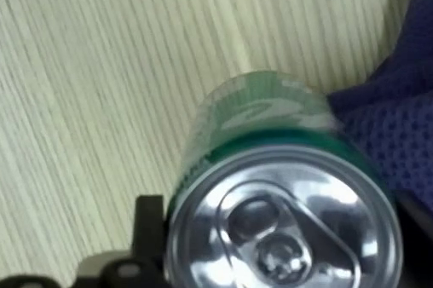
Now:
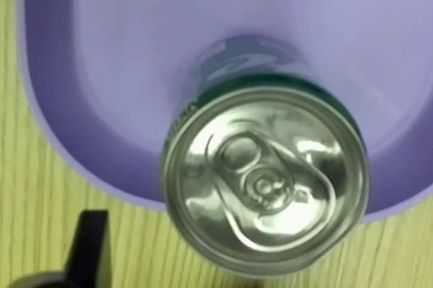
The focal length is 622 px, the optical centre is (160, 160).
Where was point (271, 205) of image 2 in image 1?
moved
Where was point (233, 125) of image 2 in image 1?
moved
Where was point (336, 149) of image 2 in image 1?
moved
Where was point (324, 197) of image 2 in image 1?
moved
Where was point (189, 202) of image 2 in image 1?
moved
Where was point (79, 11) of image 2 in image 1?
out of view
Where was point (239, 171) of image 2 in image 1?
moved
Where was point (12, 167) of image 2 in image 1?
out of view
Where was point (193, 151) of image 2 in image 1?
moved
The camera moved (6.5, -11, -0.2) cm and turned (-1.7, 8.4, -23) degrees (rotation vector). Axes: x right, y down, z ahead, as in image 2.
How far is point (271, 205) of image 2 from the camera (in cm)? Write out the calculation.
In image 1: it moved, so can't triangulate
Estimated depth ≈ 16.5 cm
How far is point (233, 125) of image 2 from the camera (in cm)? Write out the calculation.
In image 1: it moved, so can't triangulate
Estimated depth ≈ 16.2 cm
